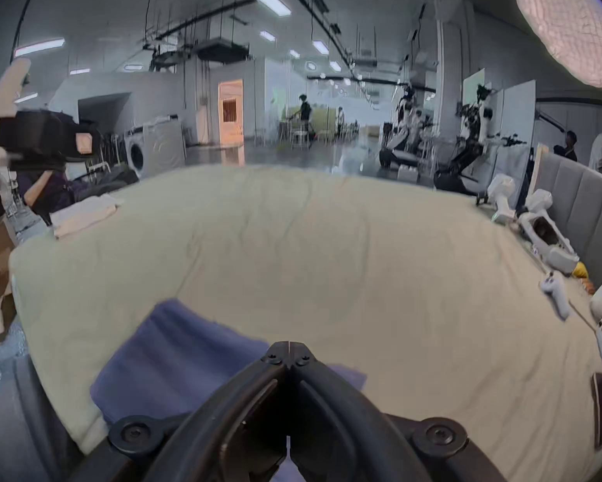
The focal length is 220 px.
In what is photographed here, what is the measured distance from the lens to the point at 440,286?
1.048 ft

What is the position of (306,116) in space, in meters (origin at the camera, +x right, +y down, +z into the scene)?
(0.188, -3.915, 6.242)

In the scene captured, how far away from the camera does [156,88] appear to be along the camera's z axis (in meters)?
4.786

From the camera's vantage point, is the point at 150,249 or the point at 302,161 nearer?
the point at 150,249

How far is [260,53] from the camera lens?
5.244 meters

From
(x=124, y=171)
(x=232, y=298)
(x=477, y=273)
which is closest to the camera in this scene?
(x=232, y=298)

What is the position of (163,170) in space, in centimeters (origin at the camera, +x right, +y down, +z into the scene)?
(-162.2, -85.5, 220.5)

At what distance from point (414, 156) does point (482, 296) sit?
377.7cm

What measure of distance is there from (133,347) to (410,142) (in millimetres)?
4275

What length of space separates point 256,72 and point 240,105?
4.052 feet

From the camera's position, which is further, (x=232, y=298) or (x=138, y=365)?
(x=232, y=298)

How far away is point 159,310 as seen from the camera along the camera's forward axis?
0.828 feet

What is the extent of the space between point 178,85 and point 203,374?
8.506 meters

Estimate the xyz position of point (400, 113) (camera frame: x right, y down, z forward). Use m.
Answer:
(1.777, -2.251, 3.243)

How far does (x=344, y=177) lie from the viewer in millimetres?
905

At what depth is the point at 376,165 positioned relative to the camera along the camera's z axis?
3.861 meters

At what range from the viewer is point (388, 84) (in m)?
5.095

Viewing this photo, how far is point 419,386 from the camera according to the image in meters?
0.181

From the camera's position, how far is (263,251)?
40.3 cm

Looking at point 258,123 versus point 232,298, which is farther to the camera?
point 258,123

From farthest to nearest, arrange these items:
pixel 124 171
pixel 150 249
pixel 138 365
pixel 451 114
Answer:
pixel 451 114 > pixel 124 171 > pixel 150 249 > pixel 138 365

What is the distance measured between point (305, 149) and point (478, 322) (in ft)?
18.195

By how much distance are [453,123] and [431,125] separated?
156.5 cm
